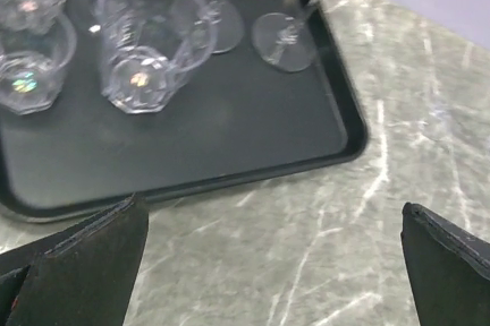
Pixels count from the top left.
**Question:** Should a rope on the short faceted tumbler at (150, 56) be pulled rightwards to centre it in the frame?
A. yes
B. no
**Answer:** A.

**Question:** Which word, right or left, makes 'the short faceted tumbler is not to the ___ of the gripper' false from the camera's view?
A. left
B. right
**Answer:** A.

